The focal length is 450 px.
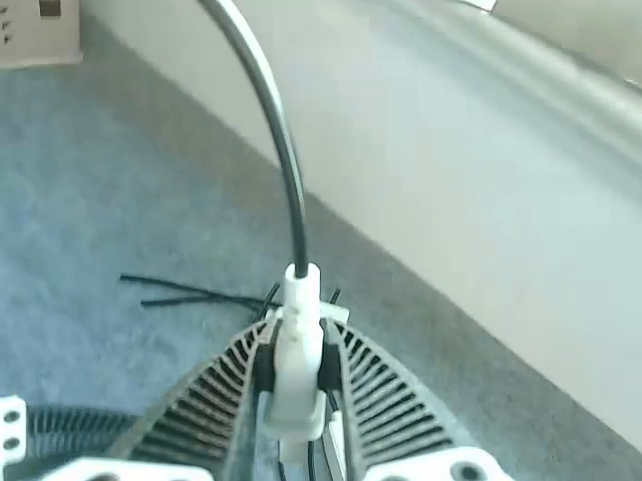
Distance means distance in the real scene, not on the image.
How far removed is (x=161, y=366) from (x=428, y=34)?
36.8 centimetres

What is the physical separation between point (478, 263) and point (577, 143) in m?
0.16

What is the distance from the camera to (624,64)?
355 mm

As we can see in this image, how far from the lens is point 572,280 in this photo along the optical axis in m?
0.46

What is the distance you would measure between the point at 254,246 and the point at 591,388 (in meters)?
0.39

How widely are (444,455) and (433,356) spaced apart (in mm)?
402

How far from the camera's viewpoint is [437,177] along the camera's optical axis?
490mm

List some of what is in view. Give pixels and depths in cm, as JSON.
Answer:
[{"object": "white two-prong plug", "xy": [292, 361], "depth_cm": 11.4}]

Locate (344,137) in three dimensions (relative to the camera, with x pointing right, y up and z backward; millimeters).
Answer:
(16, 121, -528)

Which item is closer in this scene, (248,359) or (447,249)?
(248,359)

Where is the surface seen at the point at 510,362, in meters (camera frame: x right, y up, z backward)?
(0.196, -0.132, -0.496)

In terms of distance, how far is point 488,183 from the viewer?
0.47 m

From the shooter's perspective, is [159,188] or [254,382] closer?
[254,382]

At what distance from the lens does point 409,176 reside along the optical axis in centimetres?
50.6

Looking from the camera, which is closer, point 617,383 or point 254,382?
point 254,382

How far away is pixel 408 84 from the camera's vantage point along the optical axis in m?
0.46

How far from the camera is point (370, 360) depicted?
0.11m

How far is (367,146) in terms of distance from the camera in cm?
51.7
